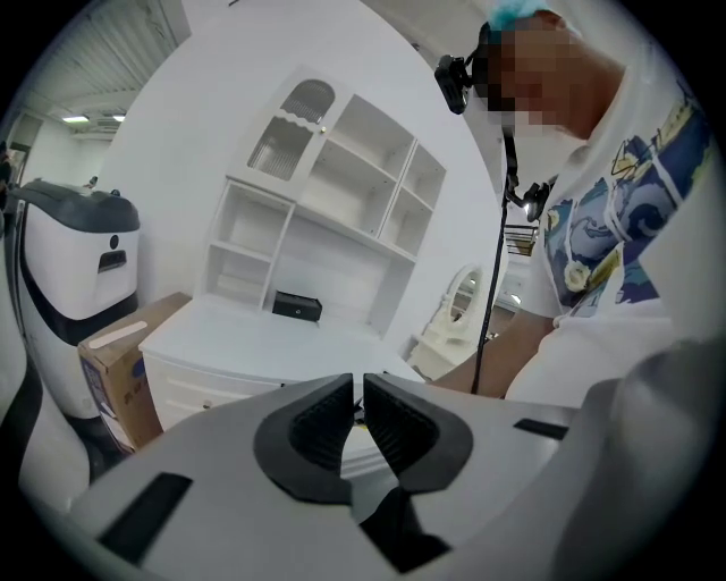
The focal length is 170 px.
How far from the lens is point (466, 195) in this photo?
1.219 m

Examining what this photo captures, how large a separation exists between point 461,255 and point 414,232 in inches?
28.12

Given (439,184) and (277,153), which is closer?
(277,153)

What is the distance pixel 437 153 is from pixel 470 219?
25.20 inches

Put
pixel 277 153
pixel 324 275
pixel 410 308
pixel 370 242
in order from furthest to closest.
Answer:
pixel 410 308 → pixel 324 275 → pixel 370 242 → pixel 277 153

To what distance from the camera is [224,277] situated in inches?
28.33

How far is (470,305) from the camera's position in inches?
64.35

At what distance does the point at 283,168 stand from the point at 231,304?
61.0 centimetres

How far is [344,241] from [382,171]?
40.6 cm

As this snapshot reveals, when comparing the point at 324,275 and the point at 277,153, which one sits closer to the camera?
the point at 277,153

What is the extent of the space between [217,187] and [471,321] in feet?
7.321

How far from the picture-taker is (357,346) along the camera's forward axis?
0.760 m

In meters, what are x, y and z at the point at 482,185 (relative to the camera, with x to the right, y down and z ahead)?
(1.170, -1.005, 1.299)

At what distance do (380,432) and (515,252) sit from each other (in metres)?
5.005

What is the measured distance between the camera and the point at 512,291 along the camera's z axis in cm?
371.7

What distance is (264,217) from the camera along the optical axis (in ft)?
2.409

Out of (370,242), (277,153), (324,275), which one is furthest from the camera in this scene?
(324,275)

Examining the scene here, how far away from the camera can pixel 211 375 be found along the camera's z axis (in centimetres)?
30.9

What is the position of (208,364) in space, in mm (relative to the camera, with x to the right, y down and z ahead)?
(-367, 181, 309)

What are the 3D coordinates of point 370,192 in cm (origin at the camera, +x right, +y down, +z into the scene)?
(5.2, -55.9, 90.5)

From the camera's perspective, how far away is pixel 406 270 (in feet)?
3.085

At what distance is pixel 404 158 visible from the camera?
2.352ft

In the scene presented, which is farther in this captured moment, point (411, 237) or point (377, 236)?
point (411, 237)
